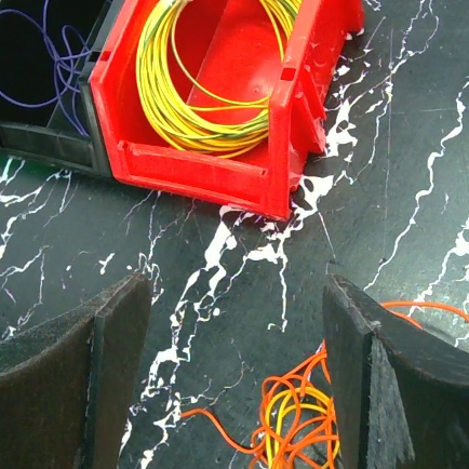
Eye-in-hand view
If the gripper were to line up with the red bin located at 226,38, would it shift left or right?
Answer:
Easy: left.
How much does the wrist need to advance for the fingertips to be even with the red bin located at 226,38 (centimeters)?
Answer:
Looks like 24.3 centimeters.
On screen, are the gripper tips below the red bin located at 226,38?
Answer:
Yes.
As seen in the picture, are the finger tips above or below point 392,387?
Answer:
In the picture, the finger tips are above point 392,387.
